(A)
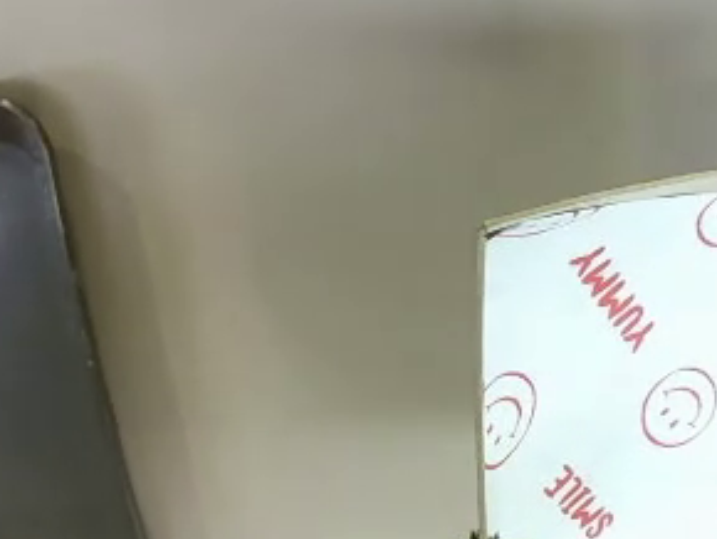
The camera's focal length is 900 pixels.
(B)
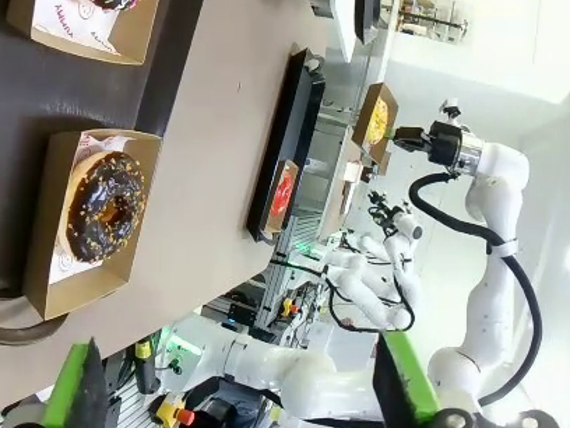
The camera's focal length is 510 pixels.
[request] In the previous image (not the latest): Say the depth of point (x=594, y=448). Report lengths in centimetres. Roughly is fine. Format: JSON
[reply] {"answer_cm": 15}
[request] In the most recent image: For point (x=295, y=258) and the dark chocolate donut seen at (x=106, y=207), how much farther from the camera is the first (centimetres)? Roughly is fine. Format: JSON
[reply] {"answer_cm": 239}
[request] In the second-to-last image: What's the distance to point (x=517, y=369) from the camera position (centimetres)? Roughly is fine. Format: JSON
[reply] {"answer_cm": 15}
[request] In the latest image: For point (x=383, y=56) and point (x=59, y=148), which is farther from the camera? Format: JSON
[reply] {"answer": "point (x=383, y=56)"}
